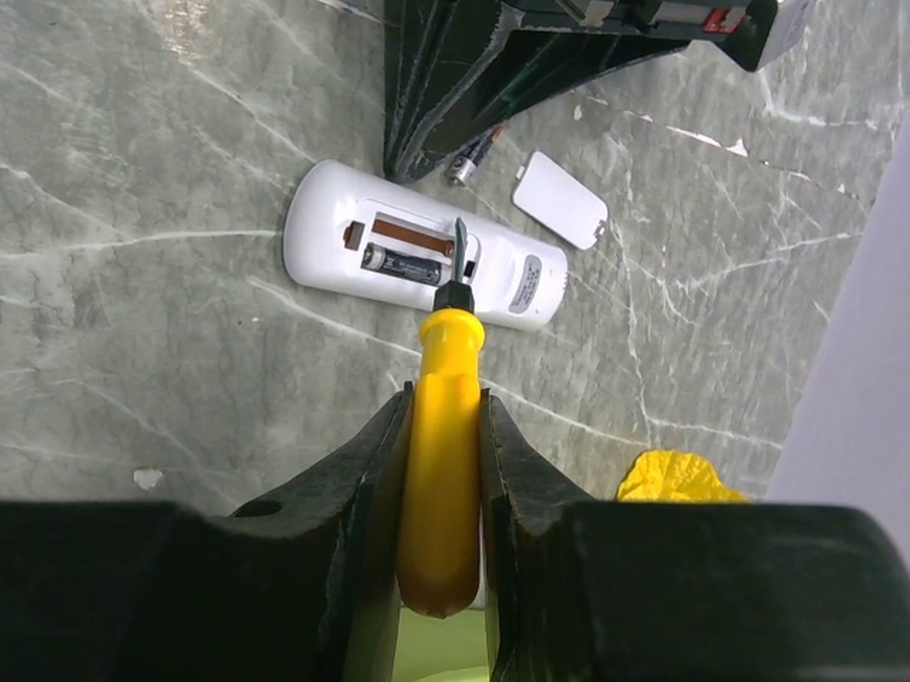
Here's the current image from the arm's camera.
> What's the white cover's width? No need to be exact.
approx. 29 millimeters
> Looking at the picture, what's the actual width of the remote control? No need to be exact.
approx. 44 millimeters
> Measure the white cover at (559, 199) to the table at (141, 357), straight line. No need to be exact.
approx. 194 millimeters
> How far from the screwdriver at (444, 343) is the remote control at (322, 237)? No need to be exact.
approx. 72 millimeters
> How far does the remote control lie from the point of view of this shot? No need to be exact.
approx. 194 millimeters
